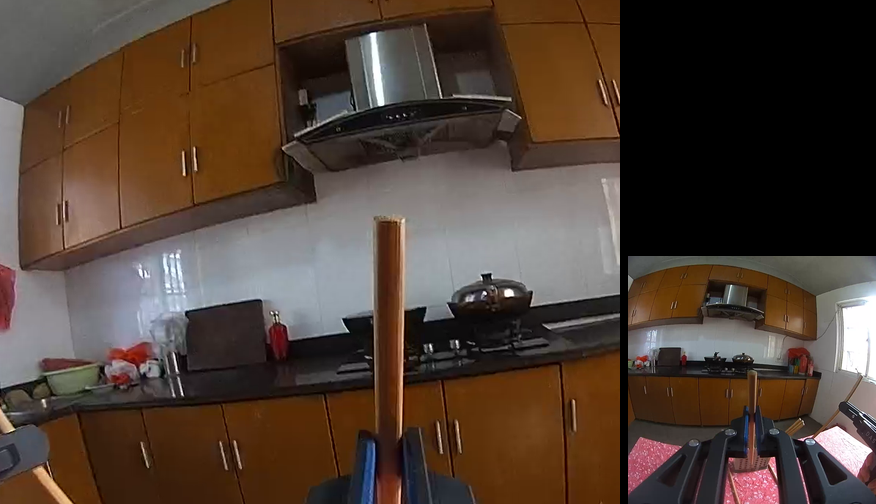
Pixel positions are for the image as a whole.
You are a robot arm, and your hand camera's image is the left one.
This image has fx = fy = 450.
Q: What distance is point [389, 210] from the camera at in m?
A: 1.91m
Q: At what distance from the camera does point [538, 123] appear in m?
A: 1.43m
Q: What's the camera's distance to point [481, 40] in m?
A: 1.76m
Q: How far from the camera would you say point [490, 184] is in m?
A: 1.80m
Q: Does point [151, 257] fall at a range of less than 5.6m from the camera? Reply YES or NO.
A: YES
